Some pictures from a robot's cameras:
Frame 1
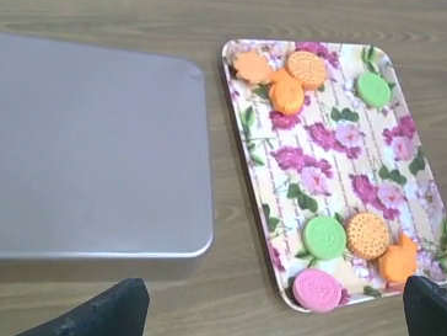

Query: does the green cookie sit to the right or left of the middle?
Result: right
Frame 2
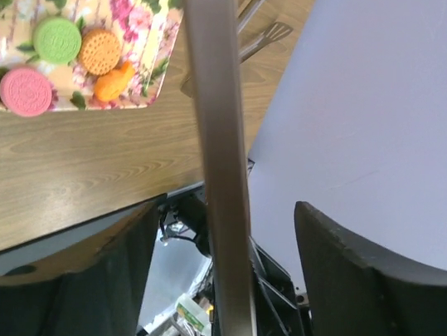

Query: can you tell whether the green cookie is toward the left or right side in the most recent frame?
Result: left
